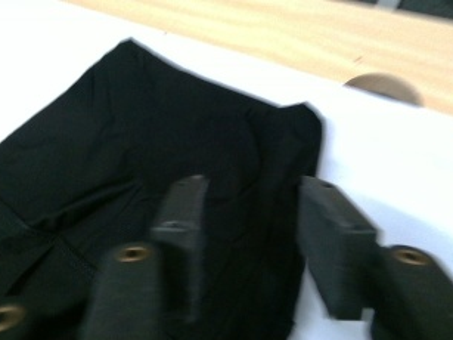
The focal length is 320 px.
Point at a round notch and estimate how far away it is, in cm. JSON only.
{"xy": [384, 86], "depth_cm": 20.5}
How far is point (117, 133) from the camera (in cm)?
18.0
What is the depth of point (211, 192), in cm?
15.2
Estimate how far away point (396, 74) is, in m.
0.207
